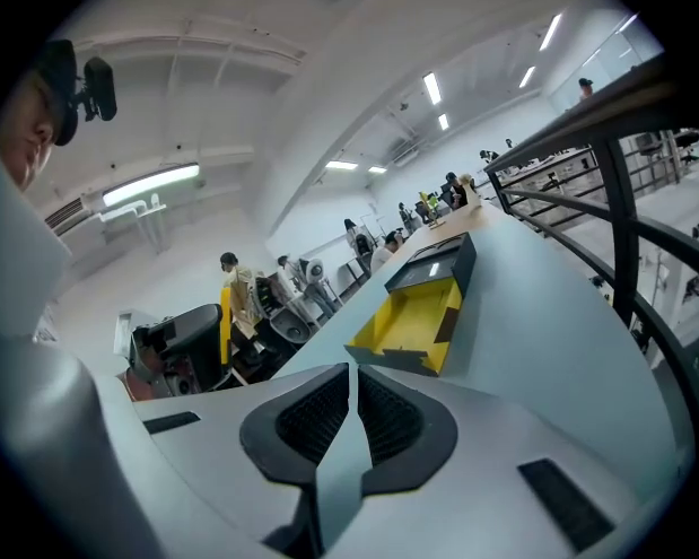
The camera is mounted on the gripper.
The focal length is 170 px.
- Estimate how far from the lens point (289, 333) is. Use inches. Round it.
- Close to 66 inches.
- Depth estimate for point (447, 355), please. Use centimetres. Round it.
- Its depth is about 22 centimetres.
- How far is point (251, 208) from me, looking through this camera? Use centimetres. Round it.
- 297 centimetres.
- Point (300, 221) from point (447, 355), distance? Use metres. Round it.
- The distance is about 4.19 metres.
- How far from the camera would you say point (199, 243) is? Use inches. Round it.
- Looks like 94 inches.
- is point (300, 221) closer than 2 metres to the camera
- Nope.
